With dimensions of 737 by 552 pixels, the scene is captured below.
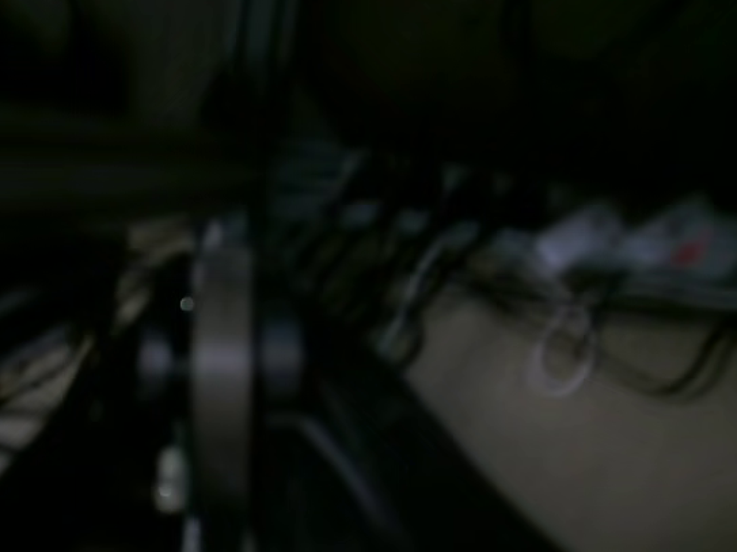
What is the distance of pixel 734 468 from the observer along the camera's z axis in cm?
39.3

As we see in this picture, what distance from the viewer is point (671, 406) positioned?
392 mm

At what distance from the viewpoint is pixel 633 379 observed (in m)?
0.392

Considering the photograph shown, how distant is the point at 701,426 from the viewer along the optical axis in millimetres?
392

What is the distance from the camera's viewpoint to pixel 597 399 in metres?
0.397
